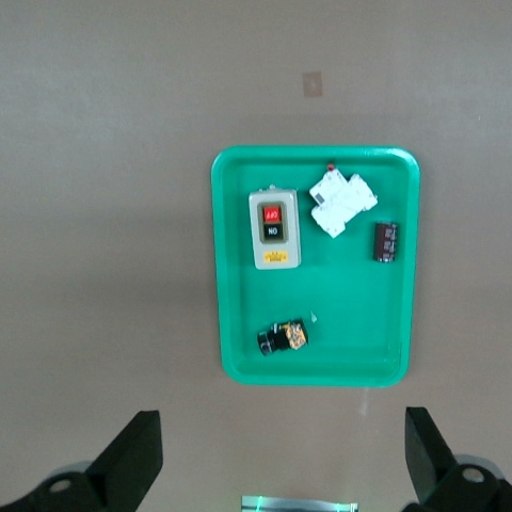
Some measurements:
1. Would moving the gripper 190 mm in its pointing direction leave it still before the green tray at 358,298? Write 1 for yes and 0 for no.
1
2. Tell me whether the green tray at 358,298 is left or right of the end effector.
Right.
